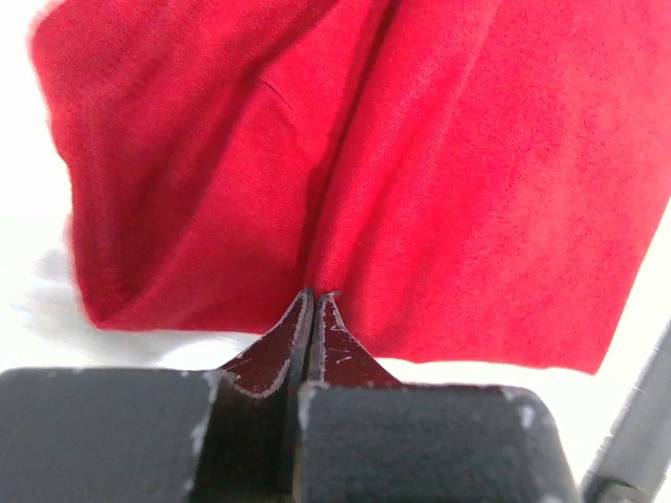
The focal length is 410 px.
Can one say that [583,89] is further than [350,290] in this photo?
Yes

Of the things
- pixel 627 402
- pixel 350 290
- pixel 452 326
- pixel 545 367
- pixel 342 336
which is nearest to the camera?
pixel 342 336

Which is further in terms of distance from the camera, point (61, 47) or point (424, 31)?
point (424, 31)

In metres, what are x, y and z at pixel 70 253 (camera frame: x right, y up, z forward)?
(-0.081, 0.000, 0.125)

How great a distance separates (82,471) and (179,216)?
0.364 feet

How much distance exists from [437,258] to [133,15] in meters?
0.13

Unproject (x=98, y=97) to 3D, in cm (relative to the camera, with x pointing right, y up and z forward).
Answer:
(-6.6, 4.4, 11.4)

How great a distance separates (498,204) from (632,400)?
10.11 inches

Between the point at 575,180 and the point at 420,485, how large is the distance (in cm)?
20.7

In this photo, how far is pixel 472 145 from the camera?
16.9 centimetres

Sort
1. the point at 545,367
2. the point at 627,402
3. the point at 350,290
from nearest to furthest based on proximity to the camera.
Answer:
1. the point at 350,290
2. the point at 545,367
3. the point at 627,402

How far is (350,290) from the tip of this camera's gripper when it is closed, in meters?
0.01

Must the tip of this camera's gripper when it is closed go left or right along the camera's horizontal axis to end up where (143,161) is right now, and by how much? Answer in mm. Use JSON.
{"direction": "left", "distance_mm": 53}

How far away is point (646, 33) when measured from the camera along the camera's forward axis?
0.19 metres

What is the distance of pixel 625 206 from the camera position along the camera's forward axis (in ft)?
0.71

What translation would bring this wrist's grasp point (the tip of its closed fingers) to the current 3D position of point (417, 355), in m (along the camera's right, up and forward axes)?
(0.042, -0.026, 0.027)

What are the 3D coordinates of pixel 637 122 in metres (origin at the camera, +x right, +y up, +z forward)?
(0.153, 0.066, 0.204)

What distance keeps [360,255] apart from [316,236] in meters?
0.02

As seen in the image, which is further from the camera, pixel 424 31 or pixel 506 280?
pixel 506 280

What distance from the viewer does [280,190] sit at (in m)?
0.14

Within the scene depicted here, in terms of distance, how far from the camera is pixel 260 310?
15.0cm

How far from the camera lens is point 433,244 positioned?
17.0 centimetres

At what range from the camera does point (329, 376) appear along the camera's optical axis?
7.6 centimetres

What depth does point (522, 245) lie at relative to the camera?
0.19 meters

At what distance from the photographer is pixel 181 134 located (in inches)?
5.05

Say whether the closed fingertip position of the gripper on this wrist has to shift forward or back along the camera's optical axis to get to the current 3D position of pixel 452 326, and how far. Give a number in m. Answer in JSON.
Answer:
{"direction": "forward", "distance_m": 0.031}
